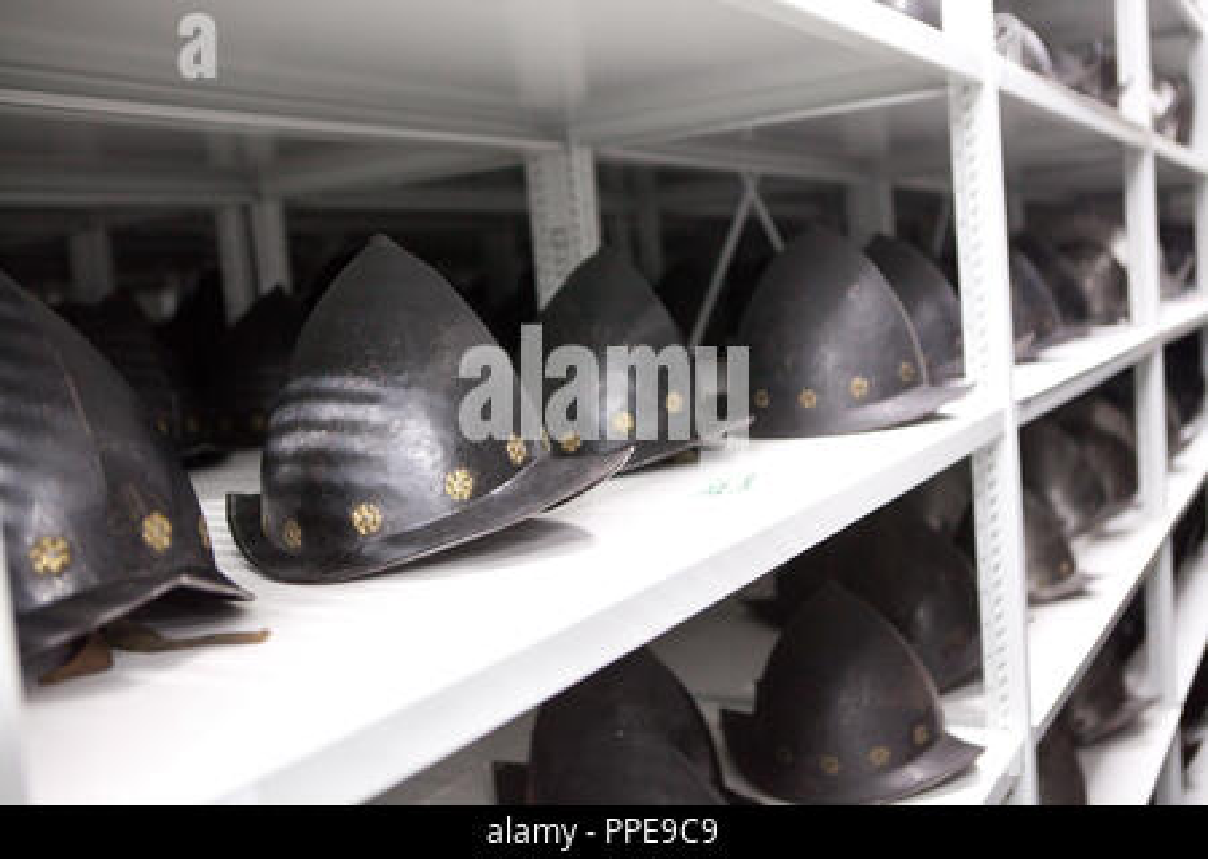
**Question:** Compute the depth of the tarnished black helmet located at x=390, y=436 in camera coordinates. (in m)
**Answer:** ~1.552m

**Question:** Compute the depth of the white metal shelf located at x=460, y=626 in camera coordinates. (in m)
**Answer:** ~1.372m

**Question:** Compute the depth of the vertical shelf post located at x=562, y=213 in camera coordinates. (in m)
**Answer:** ~2.415m

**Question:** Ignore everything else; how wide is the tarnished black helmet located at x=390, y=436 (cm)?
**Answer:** ~25.2cm

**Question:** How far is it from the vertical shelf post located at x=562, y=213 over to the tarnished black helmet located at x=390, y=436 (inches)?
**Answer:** ~36.1in

